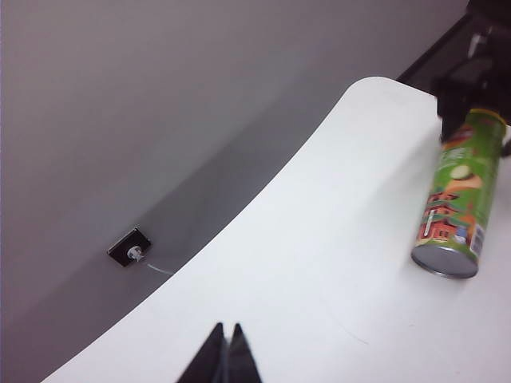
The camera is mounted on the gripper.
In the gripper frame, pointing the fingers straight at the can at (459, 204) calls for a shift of 9 inches to the right and 5 inches down.
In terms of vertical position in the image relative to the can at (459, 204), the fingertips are further down.
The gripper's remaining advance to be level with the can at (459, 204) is 11 inches.
